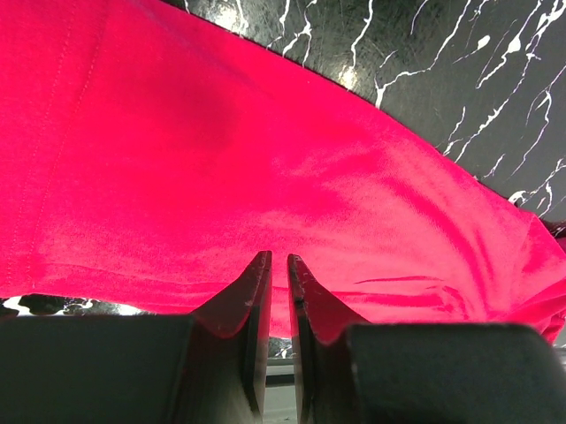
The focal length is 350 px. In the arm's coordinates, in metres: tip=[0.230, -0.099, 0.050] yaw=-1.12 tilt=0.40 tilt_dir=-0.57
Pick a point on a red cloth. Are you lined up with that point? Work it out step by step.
Red cloth: pixel (170, 150)
Spot straight below the gripper: (254, 207)
Gap right in the image ≈ -0.035 m
Gap up in the image ≈ 0.037 m
Image right, in the arm's axes = (cos(yaw), sin(yaw)) = (cos(-1.12), sin(-1.12)) = (0.436, -0.900)
Image up, in the arm's axes = (-sin(yaw), cos(yaw)) = (0.900, 0.436)
Move = gap right × image right + gap up × image up = -0.035 × (0.436, -0.900) + 0.037 × (0.900, 0.436) = (0.018, 0.048) m
Target = tip + move = (0.230, -0.099) + (0.018, 0.048) = (0.248, -0.051) m
Length of the move = √(0.018² + 0.048²) = 0.051 m
Lined up (within 0.02 m)? 0.051 ≥ 0.02, so no
